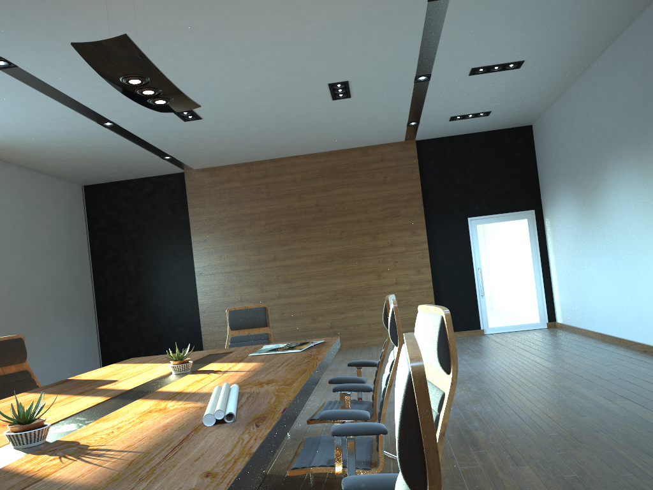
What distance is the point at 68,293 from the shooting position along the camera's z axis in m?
10.2

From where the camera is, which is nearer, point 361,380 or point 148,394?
point 148,394

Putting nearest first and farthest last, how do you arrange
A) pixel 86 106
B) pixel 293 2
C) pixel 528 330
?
pixel 293 2 < pixel 86 106 < pixel 528 330

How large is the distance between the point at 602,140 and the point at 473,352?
3.37 metres

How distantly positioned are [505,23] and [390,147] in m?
4.66

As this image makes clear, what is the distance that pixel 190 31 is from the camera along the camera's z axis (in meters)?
5.26

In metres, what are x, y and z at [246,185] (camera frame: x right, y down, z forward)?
(-1.52, -1.62, 10.73)

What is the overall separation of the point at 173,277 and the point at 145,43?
241 inches

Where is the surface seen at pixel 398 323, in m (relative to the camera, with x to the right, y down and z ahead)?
(0.32, 0.24, 2.54)

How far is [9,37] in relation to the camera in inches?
196

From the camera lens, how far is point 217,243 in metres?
10.8

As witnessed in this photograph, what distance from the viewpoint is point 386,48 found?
20.2 feet

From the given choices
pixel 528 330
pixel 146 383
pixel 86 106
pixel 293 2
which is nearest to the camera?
pixel 146 383

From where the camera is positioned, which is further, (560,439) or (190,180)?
(190,180)

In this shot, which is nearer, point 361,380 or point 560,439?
point 361,380

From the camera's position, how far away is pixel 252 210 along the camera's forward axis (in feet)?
35.2

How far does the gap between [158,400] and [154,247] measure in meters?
8.88

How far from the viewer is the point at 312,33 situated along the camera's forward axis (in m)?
5.58

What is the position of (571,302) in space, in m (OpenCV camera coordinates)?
(4.03, 0.51, 9.32)

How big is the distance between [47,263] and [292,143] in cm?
468

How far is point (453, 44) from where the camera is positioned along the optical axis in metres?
6.24

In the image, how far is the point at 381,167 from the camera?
10488 mm

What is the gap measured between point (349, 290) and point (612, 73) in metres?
5.51
